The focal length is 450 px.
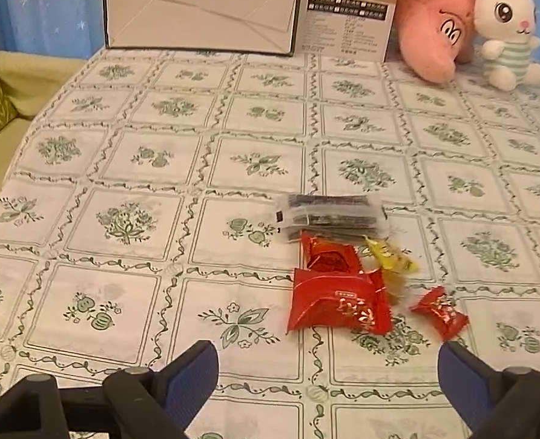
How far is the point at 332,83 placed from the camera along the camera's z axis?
1.808 ft

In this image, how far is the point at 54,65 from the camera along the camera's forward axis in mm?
1003

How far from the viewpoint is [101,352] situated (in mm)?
267

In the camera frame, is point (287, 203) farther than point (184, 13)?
No

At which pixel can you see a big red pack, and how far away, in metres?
(338, 307), 0.275 metres

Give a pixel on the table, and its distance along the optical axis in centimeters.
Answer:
(111, 171), 39.9 centimeters

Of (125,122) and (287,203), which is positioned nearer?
(287,203)

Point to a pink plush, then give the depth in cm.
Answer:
[434, 19], 57.1 cm

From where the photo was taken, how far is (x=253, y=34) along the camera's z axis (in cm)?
58.2

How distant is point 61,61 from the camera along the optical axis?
1011 mm

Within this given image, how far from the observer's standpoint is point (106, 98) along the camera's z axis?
0.486 m

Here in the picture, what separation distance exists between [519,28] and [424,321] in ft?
1.605

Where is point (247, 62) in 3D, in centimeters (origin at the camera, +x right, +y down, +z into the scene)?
(-3.3, -20.9, 58.0)

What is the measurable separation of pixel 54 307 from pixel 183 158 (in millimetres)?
187

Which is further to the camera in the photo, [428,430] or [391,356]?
[391,356]

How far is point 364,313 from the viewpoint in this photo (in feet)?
0.900

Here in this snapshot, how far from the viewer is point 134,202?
0.371 metres

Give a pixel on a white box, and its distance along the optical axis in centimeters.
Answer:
[198, 10], 56.3 centimeters

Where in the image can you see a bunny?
(504, 25)

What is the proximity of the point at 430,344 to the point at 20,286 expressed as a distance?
11.64 inches

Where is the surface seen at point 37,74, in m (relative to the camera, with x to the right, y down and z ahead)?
(-0.603, -0.368, 1.008)

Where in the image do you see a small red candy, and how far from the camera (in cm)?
[439,311], 28.7 cm

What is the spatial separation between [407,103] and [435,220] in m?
0.205
